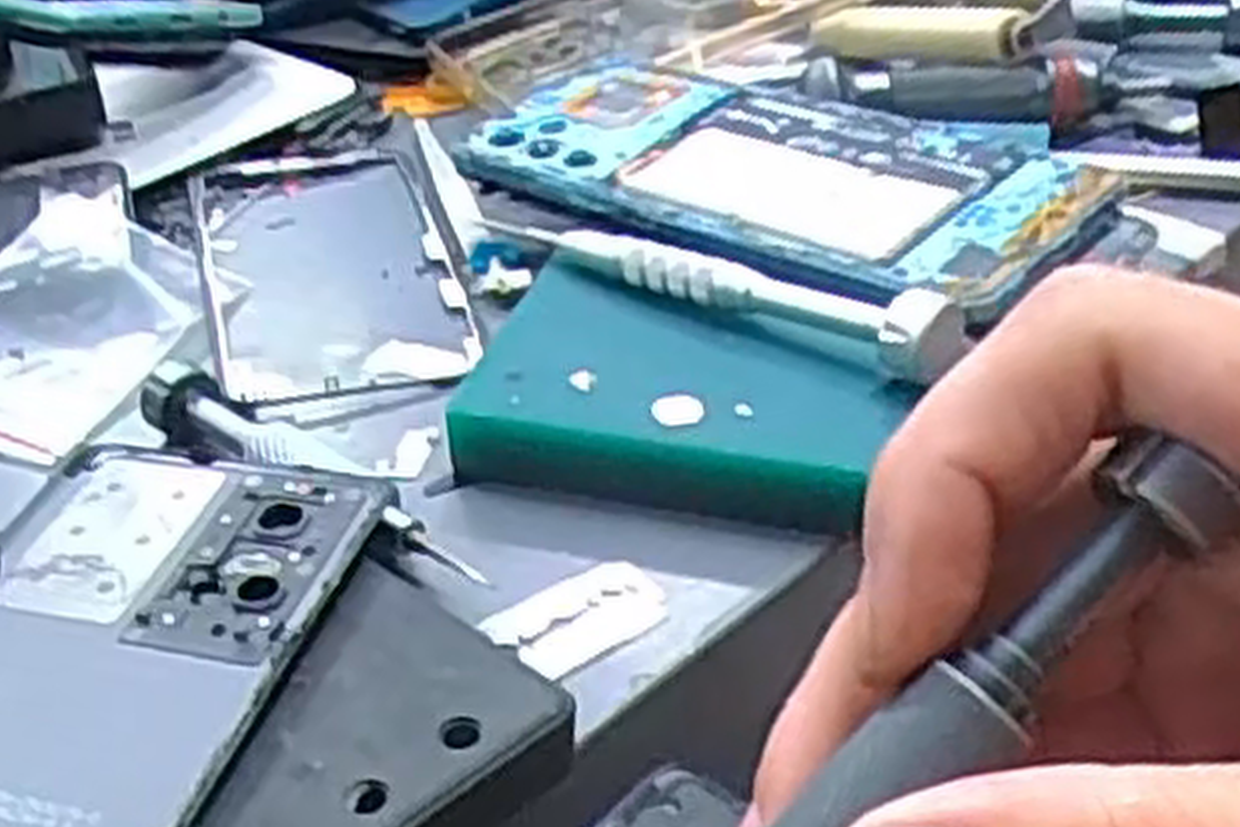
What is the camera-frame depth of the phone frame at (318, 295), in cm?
44.1
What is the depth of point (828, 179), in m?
0.40
